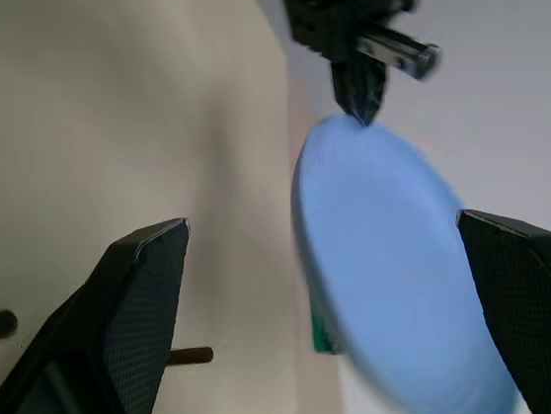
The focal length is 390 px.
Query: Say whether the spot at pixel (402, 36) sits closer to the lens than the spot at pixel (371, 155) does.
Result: yes
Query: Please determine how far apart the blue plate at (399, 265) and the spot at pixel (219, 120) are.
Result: It comes to 10.1 inches.
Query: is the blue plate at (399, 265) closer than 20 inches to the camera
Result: yes
